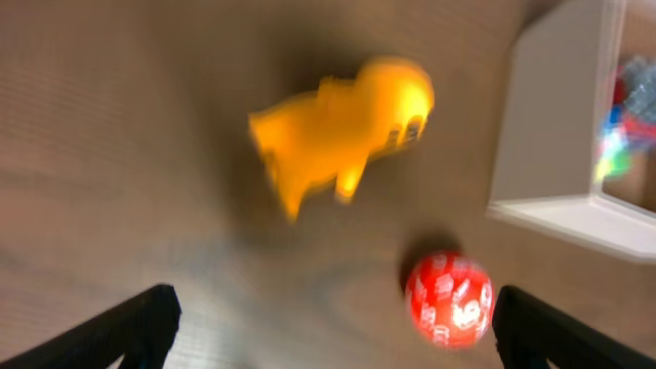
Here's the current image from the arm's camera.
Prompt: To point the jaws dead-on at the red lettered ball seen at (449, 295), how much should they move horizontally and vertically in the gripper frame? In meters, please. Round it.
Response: right 0.08 m and down 0.09 m

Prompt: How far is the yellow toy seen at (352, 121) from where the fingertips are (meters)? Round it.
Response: roughly 0.15 m

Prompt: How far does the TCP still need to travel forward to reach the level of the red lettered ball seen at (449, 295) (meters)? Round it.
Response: roughly 0.10 m

